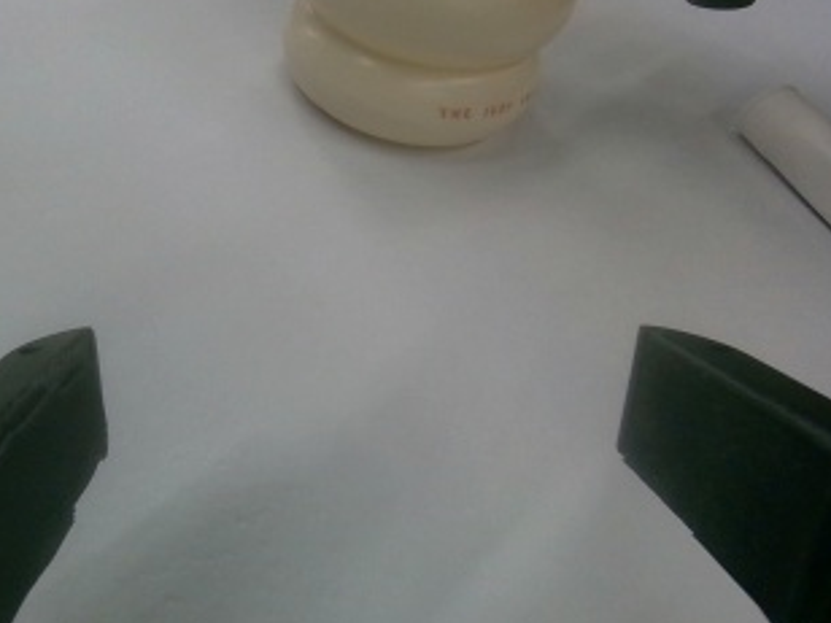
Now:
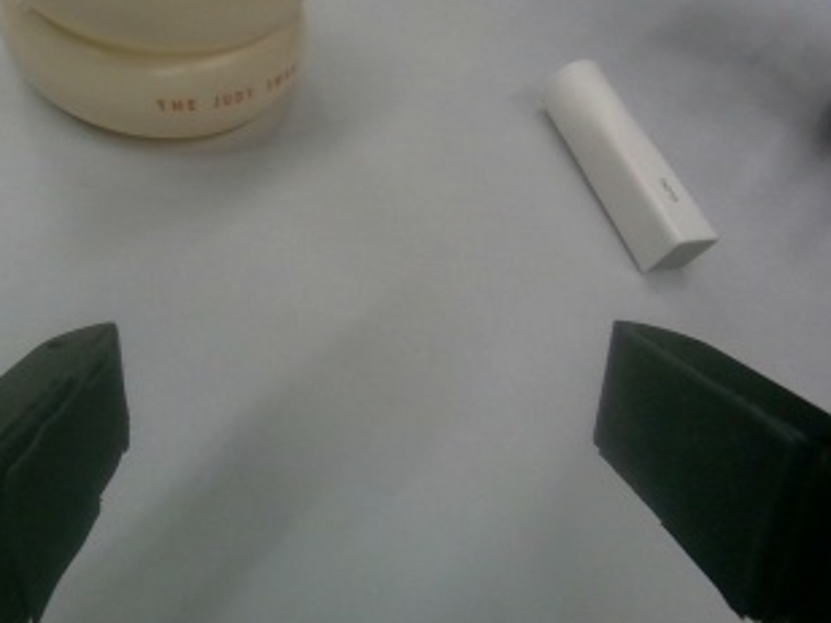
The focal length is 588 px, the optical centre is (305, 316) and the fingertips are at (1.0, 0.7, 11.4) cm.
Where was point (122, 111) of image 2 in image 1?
[378, 114]
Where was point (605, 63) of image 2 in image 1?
[806, 90]
